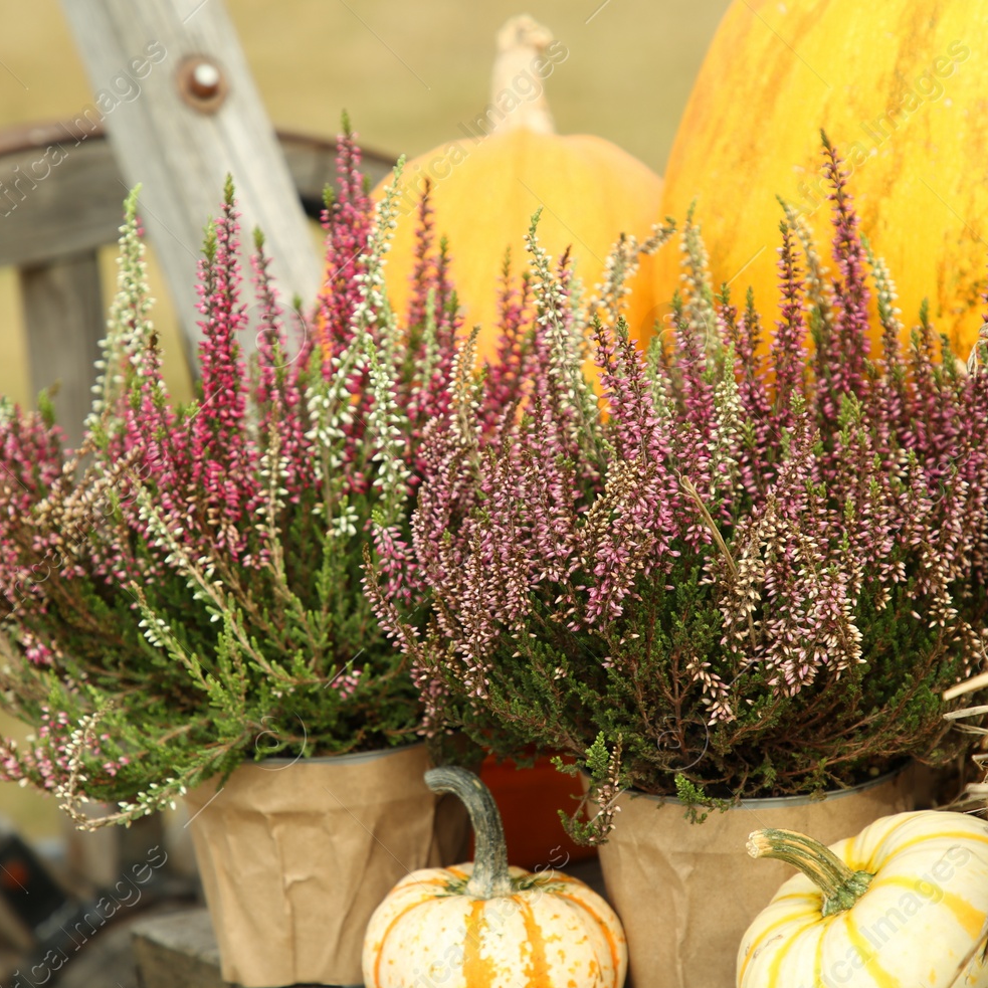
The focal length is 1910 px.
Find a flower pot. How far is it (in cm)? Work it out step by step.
Position in the image: (712, 893)
Endpoints: (631, 973), (912, 764)
Apparent size = sqrt((912 - 631)^2 + (973 - 764)^2) = 350 px
True size ≈ 12.6 cm
Depth = focal length * true size / apparent size = 1910 * 12.6 / 350 = 68.8 cm
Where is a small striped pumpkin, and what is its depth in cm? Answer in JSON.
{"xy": [491, 948], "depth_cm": 68.4}
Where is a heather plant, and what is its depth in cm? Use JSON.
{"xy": [717, 530], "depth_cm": 62.8}
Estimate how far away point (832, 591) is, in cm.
62.0
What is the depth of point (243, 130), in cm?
102.5
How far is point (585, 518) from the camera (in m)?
0.648
